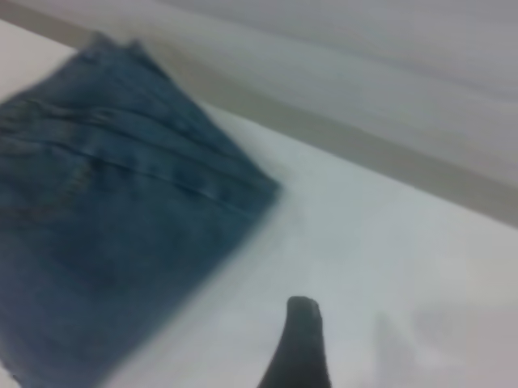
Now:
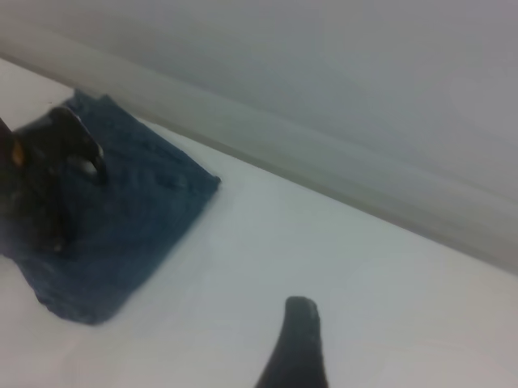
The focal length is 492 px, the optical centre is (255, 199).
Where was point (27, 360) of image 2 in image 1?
out of view
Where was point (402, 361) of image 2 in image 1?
out of view
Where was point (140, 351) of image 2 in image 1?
out of view
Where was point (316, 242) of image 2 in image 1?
[491, 306]
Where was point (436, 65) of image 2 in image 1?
out of view
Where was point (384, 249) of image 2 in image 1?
out of view
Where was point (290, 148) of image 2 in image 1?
[438, 117]
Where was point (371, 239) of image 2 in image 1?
out of view
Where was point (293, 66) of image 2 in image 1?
out of view
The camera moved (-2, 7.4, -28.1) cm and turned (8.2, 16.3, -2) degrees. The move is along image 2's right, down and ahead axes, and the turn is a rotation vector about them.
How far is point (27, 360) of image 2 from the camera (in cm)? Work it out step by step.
In image 1: out of view, so can't triangulate
Depth ≈ 54.0 cm
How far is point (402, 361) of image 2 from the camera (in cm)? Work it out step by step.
In image 1: out of view, so can't triangulate
Depth ≈ 58.8 cm
